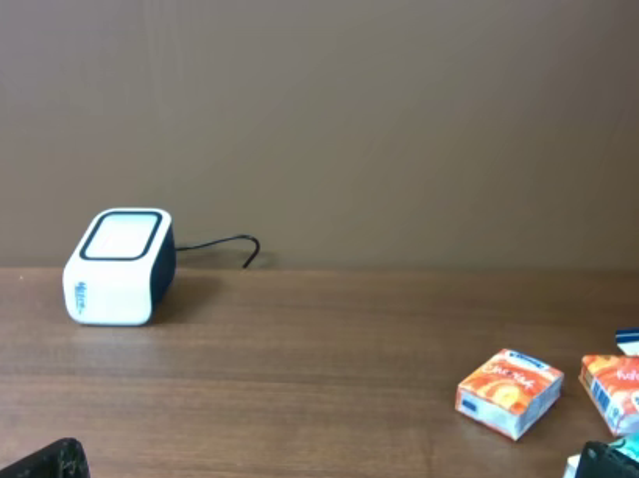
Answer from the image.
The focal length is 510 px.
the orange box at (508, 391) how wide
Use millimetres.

58

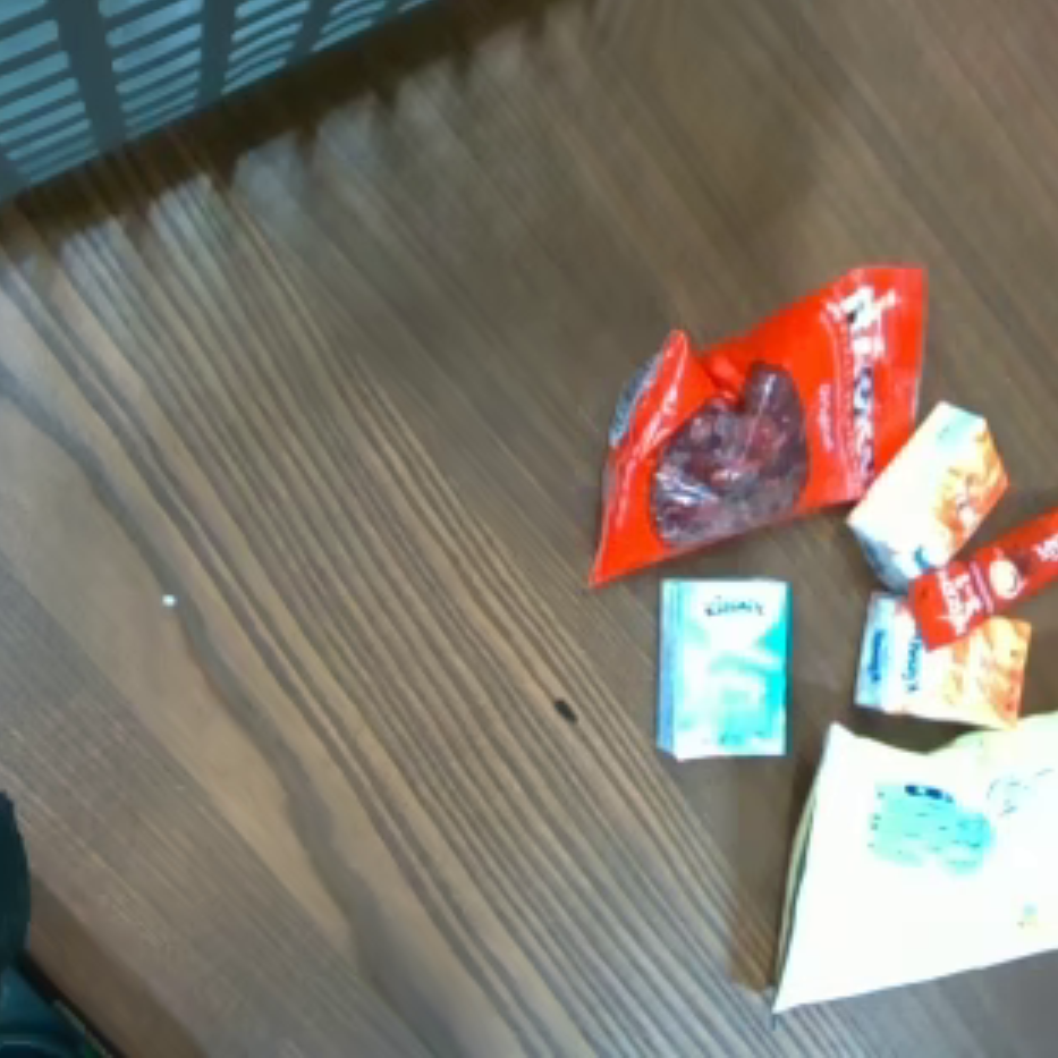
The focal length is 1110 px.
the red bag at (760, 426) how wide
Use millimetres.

76

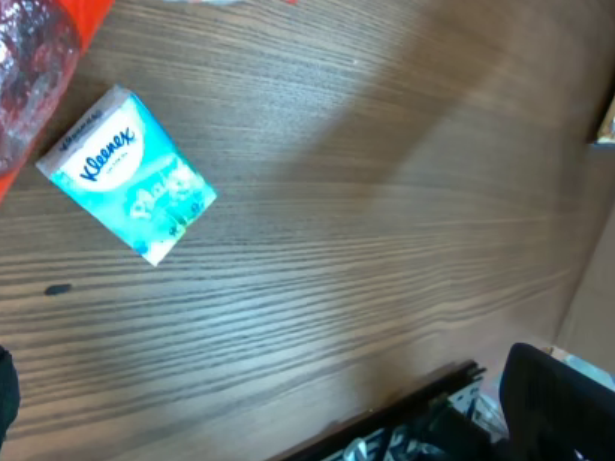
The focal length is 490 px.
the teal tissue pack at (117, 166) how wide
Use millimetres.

49

